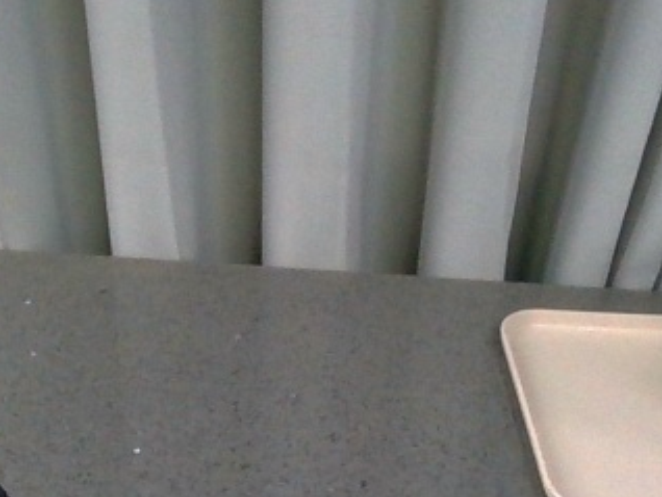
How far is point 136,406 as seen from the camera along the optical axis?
502 millimetres

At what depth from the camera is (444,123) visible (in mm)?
646

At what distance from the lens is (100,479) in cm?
43.9

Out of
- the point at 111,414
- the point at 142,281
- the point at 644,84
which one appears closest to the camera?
the point at 111,414

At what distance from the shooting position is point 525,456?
0.480 m

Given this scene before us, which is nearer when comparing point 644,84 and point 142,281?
point 644,84

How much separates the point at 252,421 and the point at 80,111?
0.318 m

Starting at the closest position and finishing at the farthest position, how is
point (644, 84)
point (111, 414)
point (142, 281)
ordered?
point (111, 414) → point (644, 84) → point (142, 281)

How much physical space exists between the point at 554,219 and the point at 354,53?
8.49 inches

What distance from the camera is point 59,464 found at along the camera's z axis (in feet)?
1.469

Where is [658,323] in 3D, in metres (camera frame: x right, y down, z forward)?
(0.237, 0.056, 0.617)

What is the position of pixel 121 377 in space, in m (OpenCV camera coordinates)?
(-0.137, 0.084, 0.530)

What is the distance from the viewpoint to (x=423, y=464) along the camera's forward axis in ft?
1.536

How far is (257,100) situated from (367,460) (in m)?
0.316

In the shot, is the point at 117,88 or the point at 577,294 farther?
the point at 577,294

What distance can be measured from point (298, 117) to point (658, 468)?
13.64 inches

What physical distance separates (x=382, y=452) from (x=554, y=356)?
17.0 centimetres

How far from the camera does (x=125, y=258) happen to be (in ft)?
2.271

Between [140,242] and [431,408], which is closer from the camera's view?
[431,408]

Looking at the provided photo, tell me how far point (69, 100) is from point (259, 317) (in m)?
0.237

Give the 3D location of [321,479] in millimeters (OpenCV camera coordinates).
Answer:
(-5, 128, 451)

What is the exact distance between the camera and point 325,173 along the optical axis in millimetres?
656

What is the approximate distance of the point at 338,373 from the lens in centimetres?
55.0
